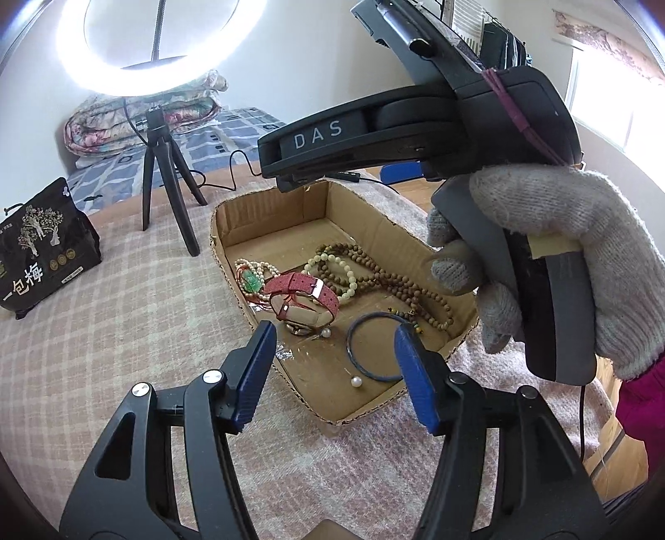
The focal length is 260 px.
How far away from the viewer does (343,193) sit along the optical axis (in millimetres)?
323

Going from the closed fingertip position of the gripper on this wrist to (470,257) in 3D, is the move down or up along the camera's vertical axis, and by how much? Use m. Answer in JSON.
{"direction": "up", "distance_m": 0.036}

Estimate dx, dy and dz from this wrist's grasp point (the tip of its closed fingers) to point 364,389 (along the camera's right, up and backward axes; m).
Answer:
(0.026, -0.070, -0.059)

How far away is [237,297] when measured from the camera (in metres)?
0.18

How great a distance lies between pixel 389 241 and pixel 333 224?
100mm

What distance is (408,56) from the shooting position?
3.06 inches

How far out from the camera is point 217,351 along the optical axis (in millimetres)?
205

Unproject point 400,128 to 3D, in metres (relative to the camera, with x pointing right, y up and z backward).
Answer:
(0.022, 0.043, -0.073)

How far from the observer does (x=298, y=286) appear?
0.642ft

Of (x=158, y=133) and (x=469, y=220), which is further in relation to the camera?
(x=158, y=133)

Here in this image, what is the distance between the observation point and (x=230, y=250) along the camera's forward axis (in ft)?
0.98

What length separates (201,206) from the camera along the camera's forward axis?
39.1 cm

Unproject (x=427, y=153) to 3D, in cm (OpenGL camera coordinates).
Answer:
(3.7, 4.3, -9.0)

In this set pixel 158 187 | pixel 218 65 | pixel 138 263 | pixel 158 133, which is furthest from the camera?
pixel 218 65

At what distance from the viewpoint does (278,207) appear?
0.32 m

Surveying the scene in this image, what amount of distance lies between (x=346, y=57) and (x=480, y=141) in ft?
6.20

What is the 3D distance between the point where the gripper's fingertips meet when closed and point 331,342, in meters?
0.10

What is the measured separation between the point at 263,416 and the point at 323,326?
9.7cm

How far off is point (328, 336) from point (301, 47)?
1.74 metres

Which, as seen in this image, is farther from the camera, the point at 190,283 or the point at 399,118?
the point at 190,283

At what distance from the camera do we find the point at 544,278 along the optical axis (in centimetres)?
7.8

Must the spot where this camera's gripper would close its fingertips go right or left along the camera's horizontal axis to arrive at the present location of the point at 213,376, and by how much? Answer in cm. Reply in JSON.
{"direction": "left", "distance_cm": 4.1}

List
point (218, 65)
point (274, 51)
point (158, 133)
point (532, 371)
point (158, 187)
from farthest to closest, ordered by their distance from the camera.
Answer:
point (274, 51), point (218, 65), point (158, 187), point (158, 133), point (532, 371)

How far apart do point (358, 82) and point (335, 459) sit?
2.02 meters

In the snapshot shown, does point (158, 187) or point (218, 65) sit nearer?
point (158, 187)

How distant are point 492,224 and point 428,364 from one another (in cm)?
6.4

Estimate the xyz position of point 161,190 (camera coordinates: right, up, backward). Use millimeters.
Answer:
(-349, 145, -422)
